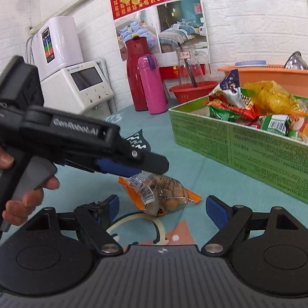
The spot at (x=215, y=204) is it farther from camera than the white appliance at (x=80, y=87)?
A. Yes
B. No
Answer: B. No
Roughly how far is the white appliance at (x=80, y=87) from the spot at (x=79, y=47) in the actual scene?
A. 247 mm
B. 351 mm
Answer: A. 247 mm
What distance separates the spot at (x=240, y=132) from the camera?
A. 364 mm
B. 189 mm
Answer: B. 189 mm
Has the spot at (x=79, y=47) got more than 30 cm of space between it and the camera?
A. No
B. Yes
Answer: B. Yes
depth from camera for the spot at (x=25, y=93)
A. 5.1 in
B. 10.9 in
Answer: A. 5.1 in
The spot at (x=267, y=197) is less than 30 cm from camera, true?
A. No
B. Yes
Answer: B. Yes
